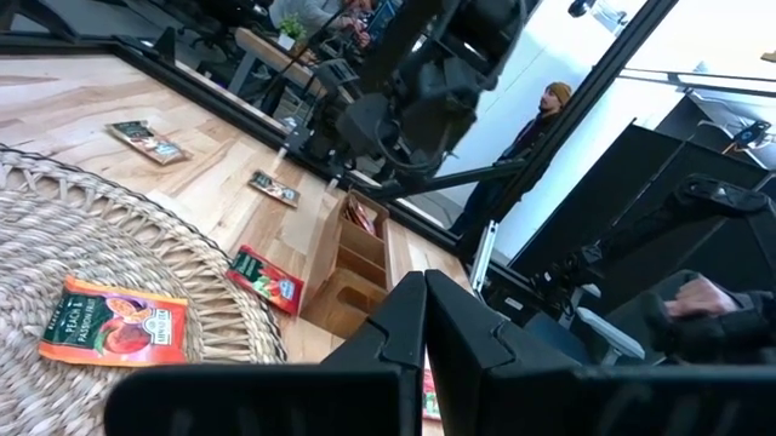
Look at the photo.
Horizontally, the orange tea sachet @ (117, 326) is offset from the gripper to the left.
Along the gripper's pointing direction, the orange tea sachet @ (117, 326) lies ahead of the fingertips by 4.2 in.
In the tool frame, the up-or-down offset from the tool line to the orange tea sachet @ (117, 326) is 3.5 in down.
